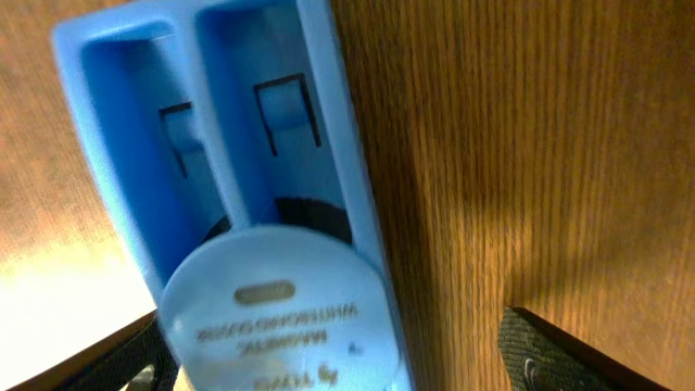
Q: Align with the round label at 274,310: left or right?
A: Confirmed: left.
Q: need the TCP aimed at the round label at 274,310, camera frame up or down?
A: That's a move up.
